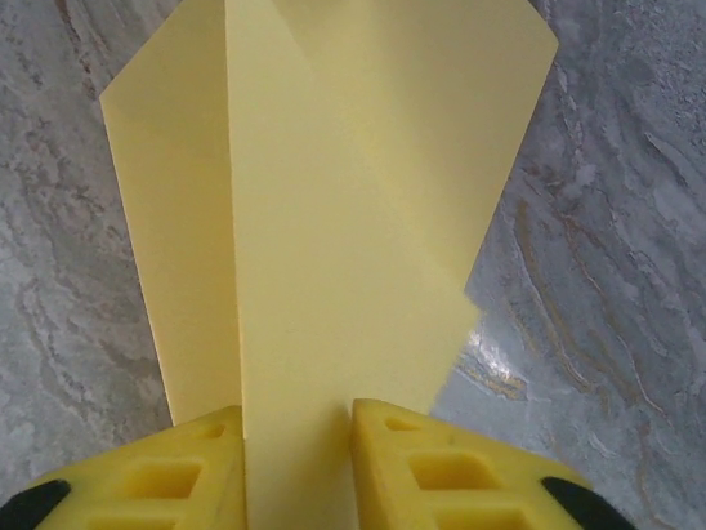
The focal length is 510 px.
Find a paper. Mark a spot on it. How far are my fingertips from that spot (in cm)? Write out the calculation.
Where the fingertips would meet: pixel (306, 427), depth: about 9.3 cm
Paper: pixel (317, 125), depth: about 10.8 cm
Forward = object depth - fingertip depth = 10.8 - 9.3 = 1.5 cm
Right of the fingertips: about 0.3 cm
Down from the fingertips: about -5.9 cm
Total distance = sqrt(forward^2 + right^2 + down^2) = sqrt(1.5^2 + 0.3^2 + (-5.9)^2) = 6.1 cm
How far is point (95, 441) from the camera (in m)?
0.095
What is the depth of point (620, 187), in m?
0.153
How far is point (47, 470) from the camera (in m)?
0.092
